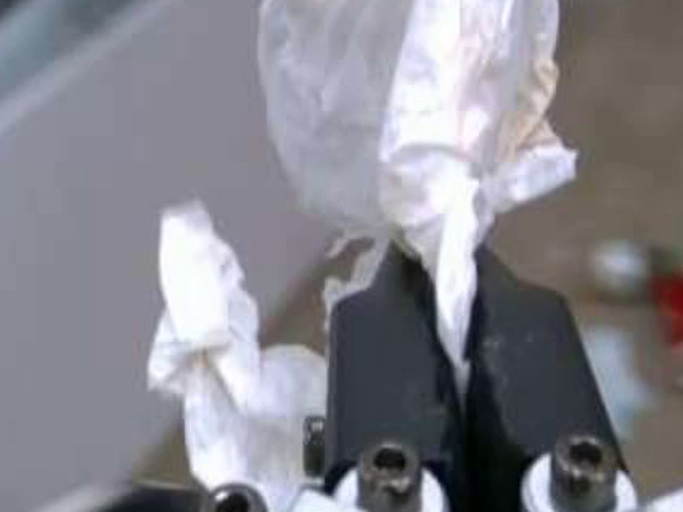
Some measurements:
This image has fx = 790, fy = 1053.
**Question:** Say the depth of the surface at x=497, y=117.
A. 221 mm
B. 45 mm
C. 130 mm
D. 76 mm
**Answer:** C. 130 mm

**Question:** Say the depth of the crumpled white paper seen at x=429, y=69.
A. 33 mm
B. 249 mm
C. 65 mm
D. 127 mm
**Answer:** D. 127 mm

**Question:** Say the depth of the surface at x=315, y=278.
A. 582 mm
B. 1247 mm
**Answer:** B. 1247 mm

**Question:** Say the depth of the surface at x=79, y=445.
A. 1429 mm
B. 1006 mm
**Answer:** B. 1006 mm

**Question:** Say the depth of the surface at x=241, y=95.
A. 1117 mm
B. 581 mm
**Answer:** A. 1117 mm

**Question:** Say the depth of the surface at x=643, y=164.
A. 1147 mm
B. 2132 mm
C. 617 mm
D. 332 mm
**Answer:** A. 1147 mm

